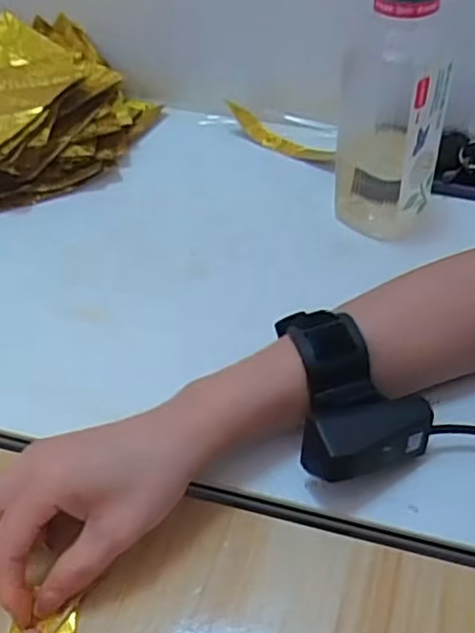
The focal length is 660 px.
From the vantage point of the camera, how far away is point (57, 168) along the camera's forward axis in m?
0.568

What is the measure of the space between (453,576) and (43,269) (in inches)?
13.71

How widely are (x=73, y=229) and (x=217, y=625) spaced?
0.323 metres

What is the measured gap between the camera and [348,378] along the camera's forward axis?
0.350 meters

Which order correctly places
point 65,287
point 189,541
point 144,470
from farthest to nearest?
point 65,287
point 189,541
point 144,470

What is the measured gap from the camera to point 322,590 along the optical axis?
0.314 metres

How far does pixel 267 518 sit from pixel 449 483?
0.101m

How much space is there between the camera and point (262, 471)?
0.353 m

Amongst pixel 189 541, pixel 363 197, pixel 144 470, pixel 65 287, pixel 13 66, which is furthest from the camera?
pixel 13 66

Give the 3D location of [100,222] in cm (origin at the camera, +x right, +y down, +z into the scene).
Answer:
(-10.5, -7.0, 52.7)

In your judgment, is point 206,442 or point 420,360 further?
point 420,360

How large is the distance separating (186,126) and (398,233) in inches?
9.37

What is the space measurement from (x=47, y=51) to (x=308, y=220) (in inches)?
12.04

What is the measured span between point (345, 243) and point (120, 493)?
11.08 inches

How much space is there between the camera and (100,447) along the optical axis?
1.007 feet

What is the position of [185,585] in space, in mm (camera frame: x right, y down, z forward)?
(-26, 135, 318)

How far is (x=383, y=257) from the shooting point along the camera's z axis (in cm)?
49.7

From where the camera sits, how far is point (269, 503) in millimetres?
348

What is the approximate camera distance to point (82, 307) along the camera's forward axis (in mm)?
468

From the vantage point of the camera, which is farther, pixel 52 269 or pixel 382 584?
pixel 52 269

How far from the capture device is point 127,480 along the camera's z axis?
30.1cm

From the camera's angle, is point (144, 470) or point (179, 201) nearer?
point (144, 470)

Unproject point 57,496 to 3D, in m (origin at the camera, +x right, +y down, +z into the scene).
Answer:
(-0.081, 0.081, 0.292)
